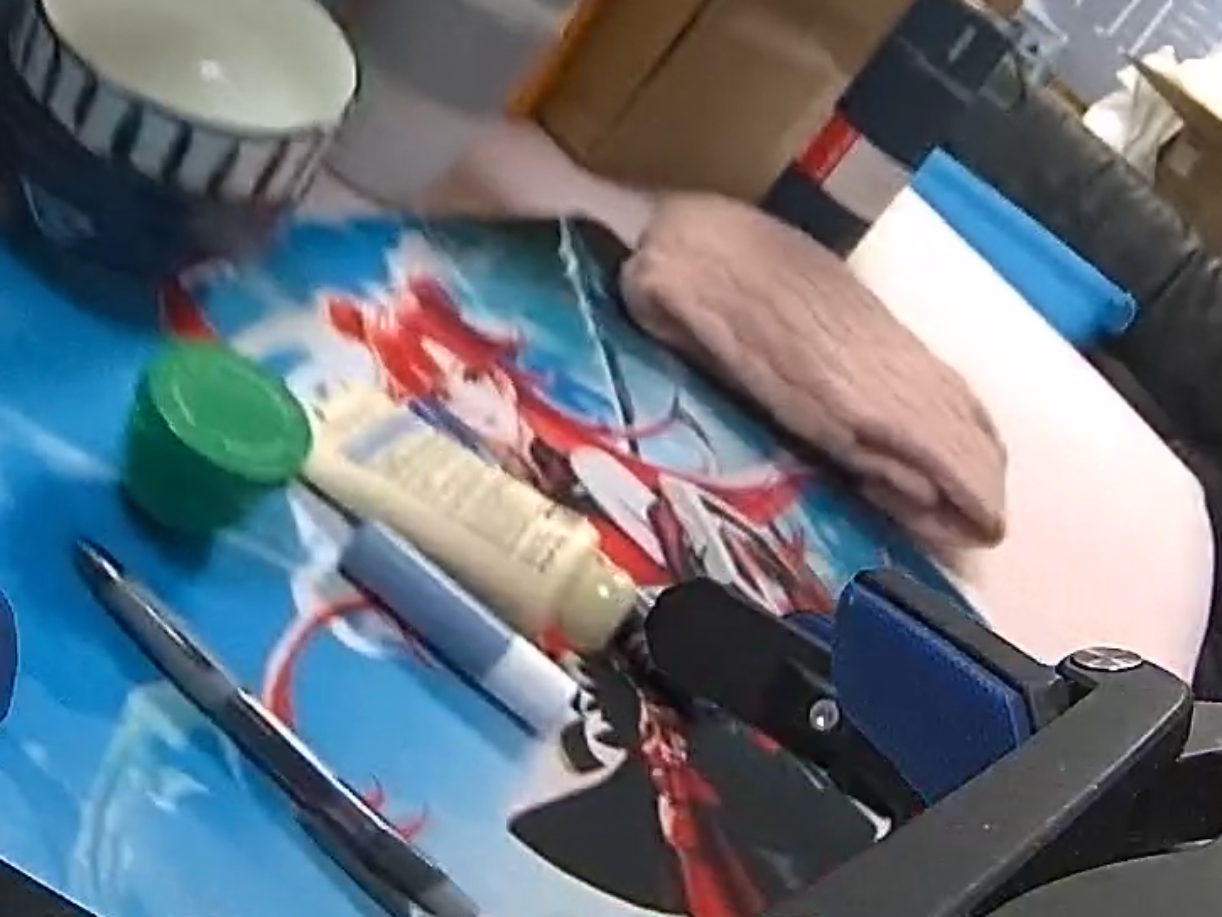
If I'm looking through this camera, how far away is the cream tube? 0.370 metres
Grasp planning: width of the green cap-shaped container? 0.044 metres
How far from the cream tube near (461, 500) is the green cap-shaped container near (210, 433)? 0.092 metres
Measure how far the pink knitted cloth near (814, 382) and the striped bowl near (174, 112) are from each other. 0.362 metres
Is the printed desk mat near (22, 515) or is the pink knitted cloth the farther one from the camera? the pink knitted cloth
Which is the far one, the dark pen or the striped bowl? the striped bowl
